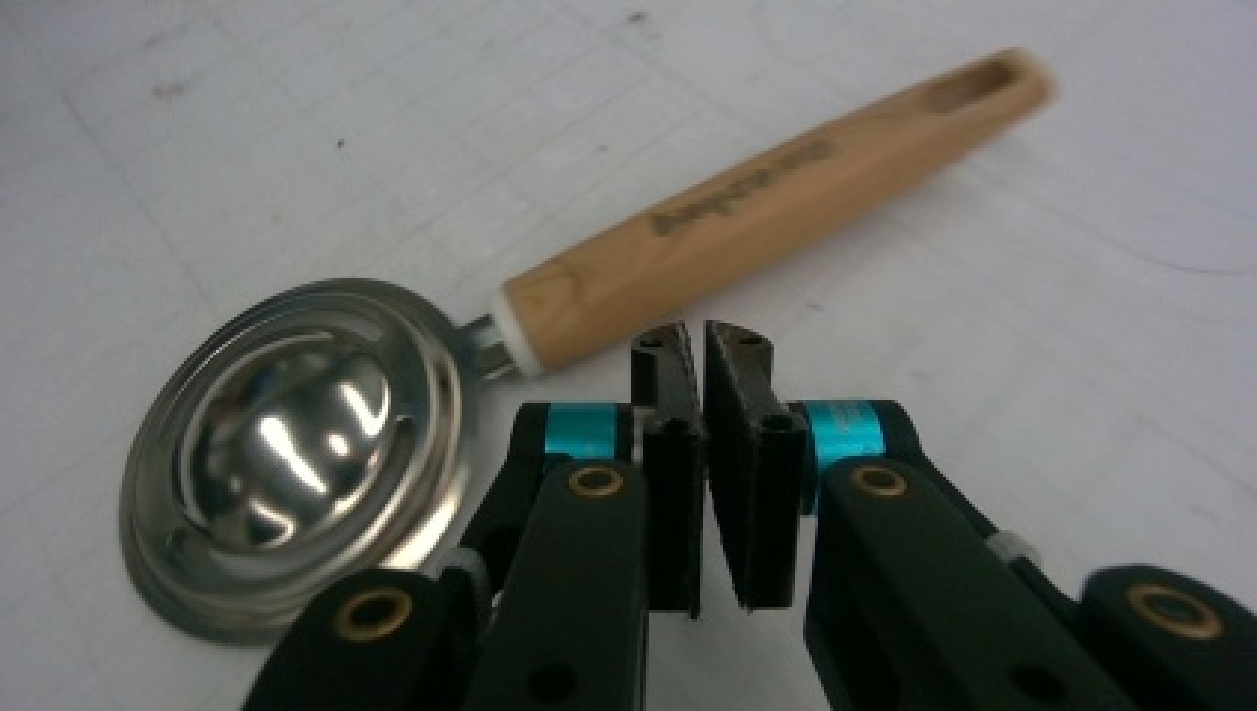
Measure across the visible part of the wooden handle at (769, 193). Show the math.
Physical span ≈ 2.0 cm
Edge pixels: (753, 160), (797, 248)
Span in the image = sqrt((797 - 753)^2 + (248 - 160)^2) = 98 px
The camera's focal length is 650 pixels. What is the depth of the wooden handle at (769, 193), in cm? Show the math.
Depth = focal length * physical span / span in the image = 650 * 2.0 / 98 = 13.3 cm
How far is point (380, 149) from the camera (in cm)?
16.8
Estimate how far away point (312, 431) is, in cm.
12.4
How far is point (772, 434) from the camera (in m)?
0.074
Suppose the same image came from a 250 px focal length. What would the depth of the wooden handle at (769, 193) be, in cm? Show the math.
Depth = focal length * physical span / span in the image = 250 * 2.0 / 98 = 5.1 cm
